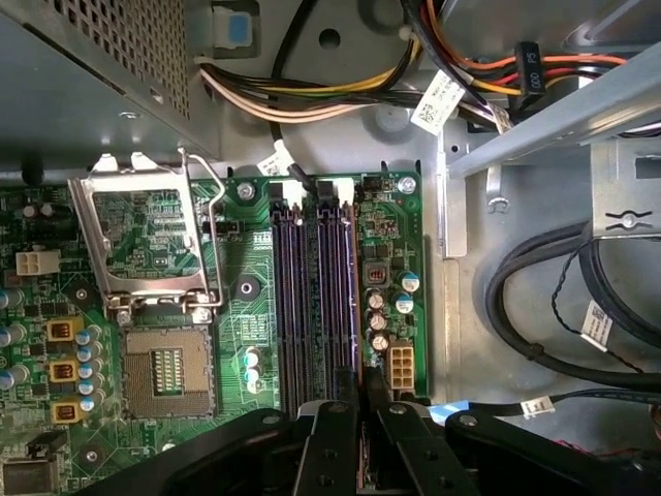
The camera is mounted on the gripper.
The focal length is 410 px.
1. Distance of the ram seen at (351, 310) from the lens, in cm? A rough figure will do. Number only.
17
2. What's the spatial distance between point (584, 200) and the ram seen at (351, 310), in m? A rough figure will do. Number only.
0.13
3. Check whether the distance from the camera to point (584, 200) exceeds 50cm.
no
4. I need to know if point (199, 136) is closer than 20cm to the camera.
yes
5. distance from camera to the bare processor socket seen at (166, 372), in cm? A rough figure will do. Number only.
18
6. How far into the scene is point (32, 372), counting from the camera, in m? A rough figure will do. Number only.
0.18
